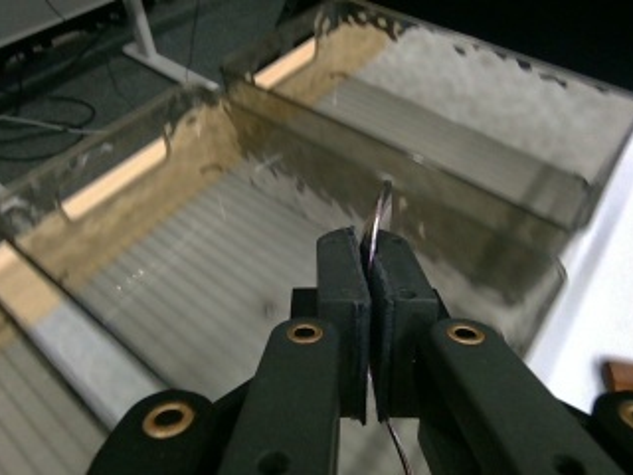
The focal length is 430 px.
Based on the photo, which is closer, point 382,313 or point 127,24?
point 382,313

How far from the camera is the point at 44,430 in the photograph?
0.741 ft

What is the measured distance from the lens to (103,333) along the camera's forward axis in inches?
10.22

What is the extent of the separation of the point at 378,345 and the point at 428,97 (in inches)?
13.90

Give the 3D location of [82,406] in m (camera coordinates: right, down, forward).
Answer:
(-0.128, 0.092, 0.234)

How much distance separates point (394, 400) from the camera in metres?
0.082

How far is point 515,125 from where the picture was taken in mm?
355

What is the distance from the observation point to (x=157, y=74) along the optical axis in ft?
5.296

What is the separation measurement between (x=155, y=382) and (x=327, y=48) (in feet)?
1.052

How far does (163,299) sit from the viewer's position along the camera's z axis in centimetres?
27.4

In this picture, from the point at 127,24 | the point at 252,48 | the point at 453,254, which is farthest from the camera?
the point at 127,24

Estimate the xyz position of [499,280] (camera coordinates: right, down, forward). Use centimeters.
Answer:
(10.9, 2.5, 25.4)

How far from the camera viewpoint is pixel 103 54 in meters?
1.684

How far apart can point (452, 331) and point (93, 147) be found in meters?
0.254

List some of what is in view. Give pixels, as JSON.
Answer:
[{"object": "thin metal utensil", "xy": [380, 210]}, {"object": "clear bins", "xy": [537, 149]}]

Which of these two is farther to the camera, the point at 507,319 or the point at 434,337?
the point at 507,319

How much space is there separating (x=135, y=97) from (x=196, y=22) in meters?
0.536

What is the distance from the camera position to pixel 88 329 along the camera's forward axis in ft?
0.856
